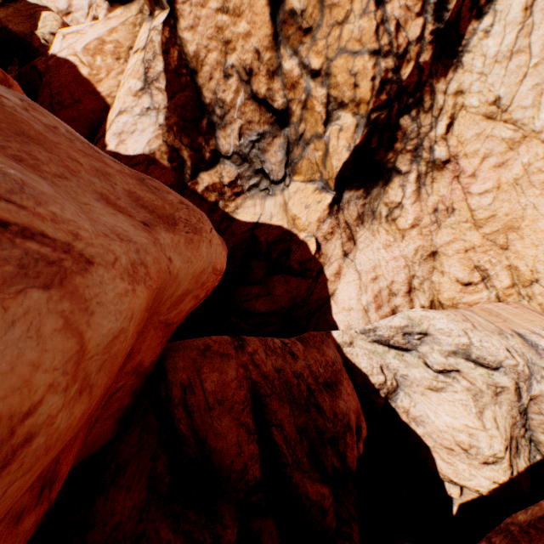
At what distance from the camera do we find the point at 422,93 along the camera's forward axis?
39.1 feet

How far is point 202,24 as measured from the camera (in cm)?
1333

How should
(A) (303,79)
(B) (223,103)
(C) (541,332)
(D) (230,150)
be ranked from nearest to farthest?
(C) (541,332)
(A) (303,79)
(B) (223,103)
(D) (230,150)

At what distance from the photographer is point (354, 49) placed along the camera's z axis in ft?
36.9

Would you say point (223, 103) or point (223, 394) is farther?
point (223, 103)

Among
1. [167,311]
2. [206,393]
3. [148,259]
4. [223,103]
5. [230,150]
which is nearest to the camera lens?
[148,259]

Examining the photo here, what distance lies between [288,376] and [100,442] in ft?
16.8

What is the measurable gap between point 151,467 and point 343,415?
5340 mm

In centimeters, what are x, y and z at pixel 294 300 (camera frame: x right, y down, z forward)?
(106, 133, 1274)

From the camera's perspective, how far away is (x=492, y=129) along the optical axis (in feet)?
41.5

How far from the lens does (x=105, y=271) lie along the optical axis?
3.11m

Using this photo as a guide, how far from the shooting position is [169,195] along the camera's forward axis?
706cm

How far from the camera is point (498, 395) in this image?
379 inches

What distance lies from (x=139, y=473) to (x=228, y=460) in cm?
204

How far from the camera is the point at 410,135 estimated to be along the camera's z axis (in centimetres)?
1265

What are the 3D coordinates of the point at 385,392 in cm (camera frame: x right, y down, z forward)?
(461, 488, 1104)

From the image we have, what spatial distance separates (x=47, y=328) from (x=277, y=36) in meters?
15.1

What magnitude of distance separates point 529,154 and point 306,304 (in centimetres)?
1248

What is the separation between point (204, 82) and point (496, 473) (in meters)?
21.2

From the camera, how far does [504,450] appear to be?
9180 mm

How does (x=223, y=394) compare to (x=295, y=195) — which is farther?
(x=295, y=195)

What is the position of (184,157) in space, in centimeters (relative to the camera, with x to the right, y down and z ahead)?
(-471, -619, 1472)
